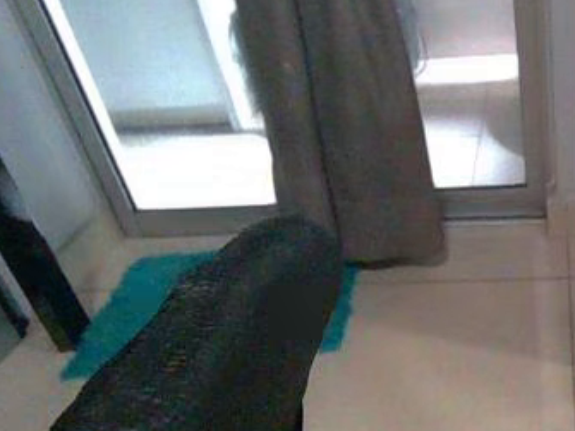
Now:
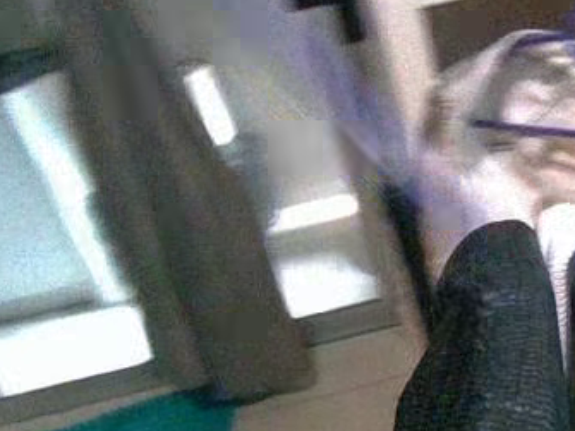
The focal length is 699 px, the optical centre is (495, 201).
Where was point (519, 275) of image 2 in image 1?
on the gripper
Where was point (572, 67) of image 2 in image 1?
out of view
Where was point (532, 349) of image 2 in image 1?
on the gripper
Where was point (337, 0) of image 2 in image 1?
out of view
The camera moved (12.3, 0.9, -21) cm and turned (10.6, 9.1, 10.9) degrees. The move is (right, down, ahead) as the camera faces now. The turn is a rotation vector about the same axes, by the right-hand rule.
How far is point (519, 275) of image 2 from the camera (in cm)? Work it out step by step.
Match in image 1: it moves with the camera, so can't triangulate
Depth ~ 7.6 cm
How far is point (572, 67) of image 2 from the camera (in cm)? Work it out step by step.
Match in image 1: out of view, so can't triangulate
Depth ~ 58.5 cm
